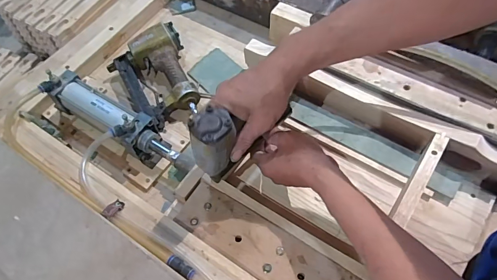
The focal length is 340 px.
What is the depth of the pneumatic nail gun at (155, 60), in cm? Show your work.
Opposite edges: (141, 32), (193, 111)
Physical span ≈ 18.9 cm
Span in pixels = √((193 - 141)² + (111 - 32)²) = 95 px
Depth = focal length × physical span / span in pixels = 340 × 18.9 / 95 = 67.6 cm
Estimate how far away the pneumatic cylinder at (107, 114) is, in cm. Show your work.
Opposite edges: (46, 73), (193, 166)
Physical span ≈ 31.5 cm
Span in pixels = √((193 - 46)² + (166 - 73)²) = 174 px
Depth = focal length × physical span / span in pixels = 340 × 31.5 / 174 = 61.6 cm
